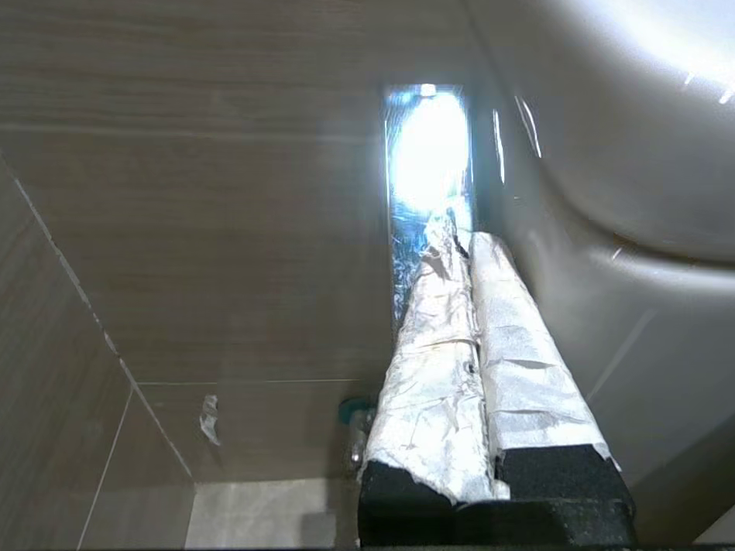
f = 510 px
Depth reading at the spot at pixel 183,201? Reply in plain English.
I'd say 15.2 inches.
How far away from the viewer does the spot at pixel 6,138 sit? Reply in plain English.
13.7 inches from the camera.
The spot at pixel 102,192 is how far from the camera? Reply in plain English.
About 14.9 inches from the camera.
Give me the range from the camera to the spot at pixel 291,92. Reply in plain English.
Maybe 12.7 inches.
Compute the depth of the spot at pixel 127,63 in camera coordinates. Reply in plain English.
12.2 inches, roughly.
